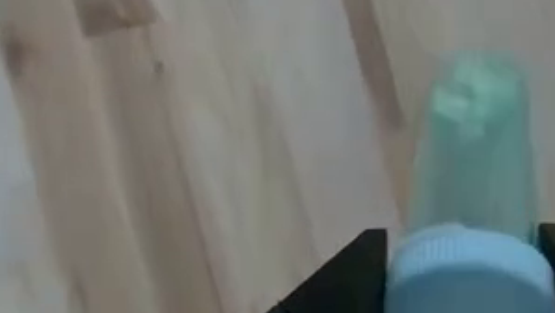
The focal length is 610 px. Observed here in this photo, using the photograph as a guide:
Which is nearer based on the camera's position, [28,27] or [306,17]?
[306,17]

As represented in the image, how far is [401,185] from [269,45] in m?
0.094

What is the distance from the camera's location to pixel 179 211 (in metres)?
0.316

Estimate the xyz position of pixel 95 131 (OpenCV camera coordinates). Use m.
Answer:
(-0.089, -0.013, 0.327)

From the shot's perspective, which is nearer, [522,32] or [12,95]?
[522,32]

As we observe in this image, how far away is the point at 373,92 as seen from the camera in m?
0.289

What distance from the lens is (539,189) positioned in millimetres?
269

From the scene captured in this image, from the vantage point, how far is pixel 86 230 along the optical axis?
0.329 meters

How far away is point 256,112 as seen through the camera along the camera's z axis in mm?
304

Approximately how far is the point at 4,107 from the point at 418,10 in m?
0.217

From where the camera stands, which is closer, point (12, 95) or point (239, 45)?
point (239, 45)

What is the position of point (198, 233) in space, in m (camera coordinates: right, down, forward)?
(-0.037, 0.038, 0.313)

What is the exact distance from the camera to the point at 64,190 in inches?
13.07

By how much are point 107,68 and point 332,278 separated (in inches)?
10.49

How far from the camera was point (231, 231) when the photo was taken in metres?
0.309

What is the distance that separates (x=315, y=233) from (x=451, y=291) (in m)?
0.216

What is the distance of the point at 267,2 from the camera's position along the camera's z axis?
0.992ft

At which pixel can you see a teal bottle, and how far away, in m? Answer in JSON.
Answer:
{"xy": [464, 166], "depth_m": 0.099}
